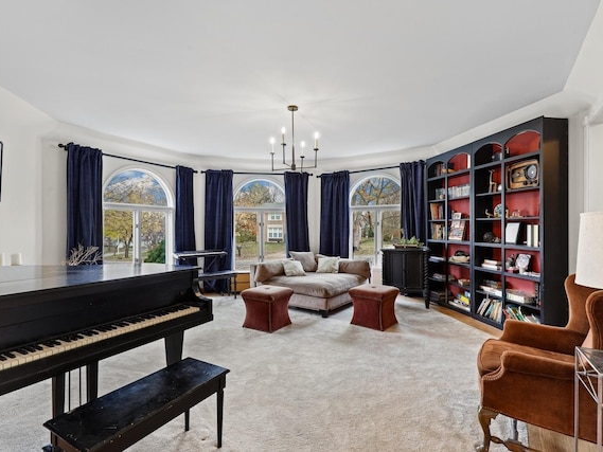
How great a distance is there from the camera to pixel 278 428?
6.61ft

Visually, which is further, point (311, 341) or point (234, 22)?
point (311, 341)

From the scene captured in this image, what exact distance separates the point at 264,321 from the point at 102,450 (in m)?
2.70

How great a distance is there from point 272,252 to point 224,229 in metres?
1.15

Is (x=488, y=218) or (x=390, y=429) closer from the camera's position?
(x=390, y=429)

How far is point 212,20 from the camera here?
2.10 metres

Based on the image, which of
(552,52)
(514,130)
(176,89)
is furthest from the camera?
(514,130)

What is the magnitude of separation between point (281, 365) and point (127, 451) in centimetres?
137

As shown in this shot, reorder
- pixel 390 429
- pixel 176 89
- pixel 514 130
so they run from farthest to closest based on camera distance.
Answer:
1. pixel 514 130
2. pixel 176 89
3. pixel 390 429

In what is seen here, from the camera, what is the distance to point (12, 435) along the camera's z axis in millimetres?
1915

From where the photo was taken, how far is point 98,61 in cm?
261

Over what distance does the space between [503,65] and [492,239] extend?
2410mm

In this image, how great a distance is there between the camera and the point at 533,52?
99.1 inches

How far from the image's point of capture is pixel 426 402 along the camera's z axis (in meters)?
2.30

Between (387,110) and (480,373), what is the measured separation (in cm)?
292

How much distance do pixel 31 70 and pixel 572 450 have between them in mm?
4744

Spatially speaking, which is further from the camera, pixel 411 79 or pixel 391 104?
pixel 391 104

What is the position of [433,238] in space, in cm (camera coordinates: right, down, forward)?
(223, 21, 545)

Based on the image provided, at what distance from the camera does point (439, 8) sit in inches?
78.4

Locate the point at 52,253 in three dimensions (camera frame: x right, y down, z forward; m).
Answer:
(-3.29, 0.36, 4.21)

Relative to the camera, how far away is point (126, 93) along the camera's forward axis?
3223mm

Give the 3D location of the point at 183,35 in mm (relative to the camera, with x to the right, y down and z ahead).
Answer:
(-828, -1339, 2250)

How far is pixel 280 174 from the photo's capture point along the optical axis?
6101 mm
